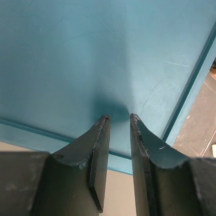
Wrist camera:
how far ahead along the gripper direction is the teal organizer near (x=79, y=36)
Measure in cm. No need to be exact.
3 centimetres

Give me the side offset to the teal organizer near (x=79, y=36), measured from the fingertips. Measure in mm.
Left: 27 millimetres

